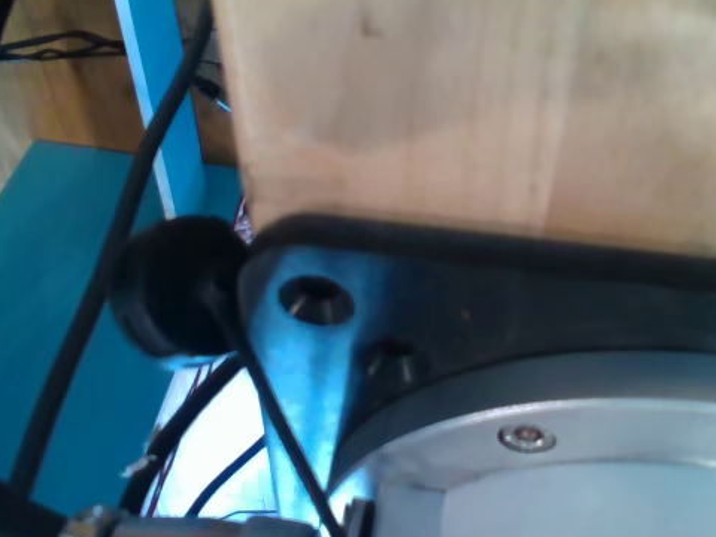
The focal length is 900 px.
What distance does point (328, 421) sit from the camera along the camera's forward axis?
159 mm

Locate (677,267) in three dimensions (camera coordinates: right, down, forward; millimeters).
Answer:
(43, 0, 124)

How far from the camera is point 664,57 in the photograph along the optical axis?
4.04 inches

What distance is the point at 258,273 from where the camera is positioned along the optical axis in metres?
0.135

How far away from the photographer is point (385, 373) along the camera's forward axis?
0.145 metres

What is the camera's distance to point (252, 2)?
0.107 meters

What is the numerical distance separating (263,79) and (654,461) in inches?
3.04

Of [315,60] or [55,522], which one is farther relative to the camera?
[55,522]

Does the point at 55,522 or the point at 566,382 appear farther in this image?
the point at 55,522

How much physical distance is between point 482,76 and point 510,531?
6.6 centimetres

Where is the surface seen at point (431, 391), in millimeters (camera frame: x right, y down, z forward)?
(11, 19, 138)

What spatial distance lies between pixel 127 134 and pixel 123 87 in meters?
0.087

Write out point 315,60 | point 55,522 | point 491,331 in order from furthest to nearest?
1. point 55,522
2. point 491,331
3. point 315,60

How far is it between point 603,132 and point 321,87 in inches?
1.38

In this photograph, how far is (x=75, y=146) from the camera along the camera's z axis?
1364mm

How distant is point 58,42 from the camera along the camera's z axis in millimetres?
1218

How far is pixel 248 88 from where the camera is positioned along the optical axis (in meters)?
0.116

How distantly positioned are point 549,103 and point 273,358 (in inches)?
2.55

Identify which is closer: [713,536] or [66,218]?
[713,536]

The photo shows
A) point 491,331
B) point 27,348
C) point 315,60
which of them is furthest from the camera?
point 27,348

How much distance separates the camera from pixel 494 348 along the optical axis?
0.136 meters

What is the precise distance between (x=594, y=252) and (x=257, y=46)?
0.053 metres

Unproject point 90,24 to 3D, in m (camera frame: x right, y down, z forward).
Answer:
(-0.343, -0.312, 1.175)
